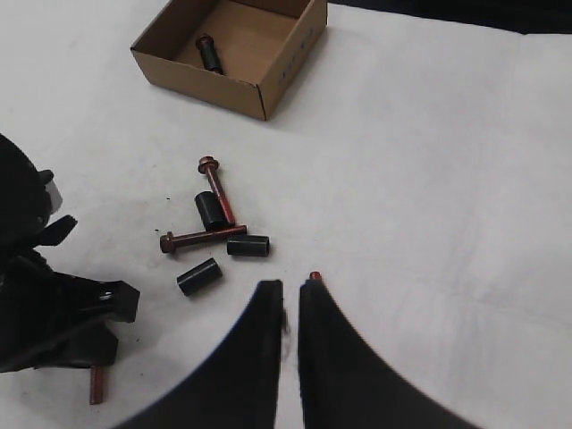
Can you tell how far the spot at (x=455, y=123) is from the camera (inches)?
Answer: 16.8 in.
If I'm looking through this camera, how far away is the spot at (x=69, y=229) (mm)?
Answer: 270 mm.
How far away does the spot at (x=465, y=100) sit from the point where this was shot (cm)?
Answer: 43.9 cm.
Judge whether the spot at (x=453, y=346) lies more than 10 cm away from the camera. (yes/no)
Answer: Yes.
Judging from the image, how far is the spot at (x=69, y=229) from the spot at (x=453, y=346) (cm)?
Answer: 28.2 cm.
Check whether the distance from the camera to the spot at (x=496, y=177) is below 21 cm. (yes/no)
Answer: No.
